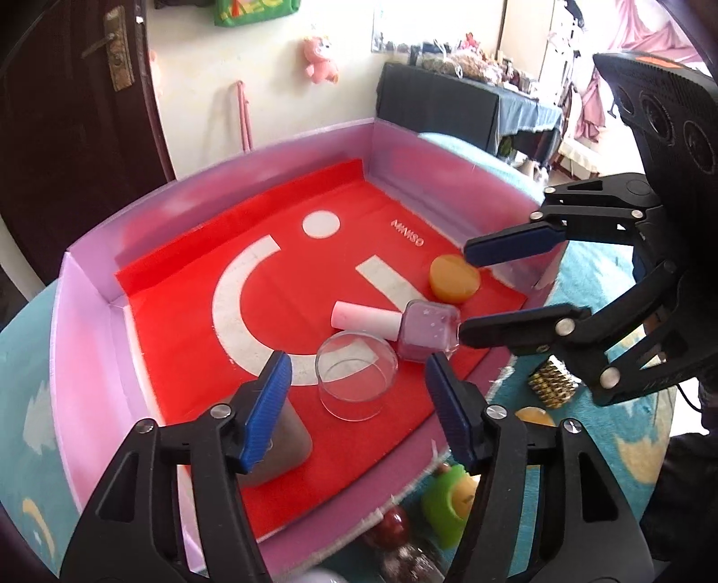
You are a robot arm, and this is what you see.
depth order the spot at 200,450 vs the spot at 532,127 - farther: The spot at 532,127
the spot at 156,403 observed depth: 13 centimetres
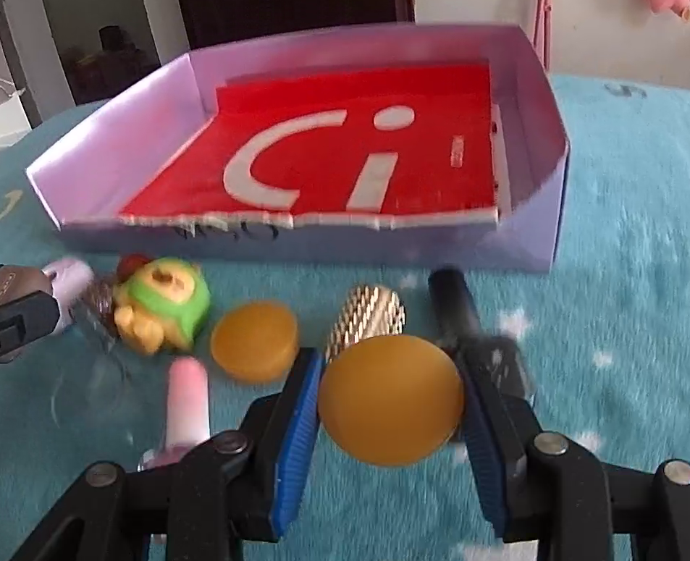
depth order the spot at 63,21 vs the spot at 627,475 - farther: The spot at 63,21
the spot at 182,22 observed depth: 124 centimetres
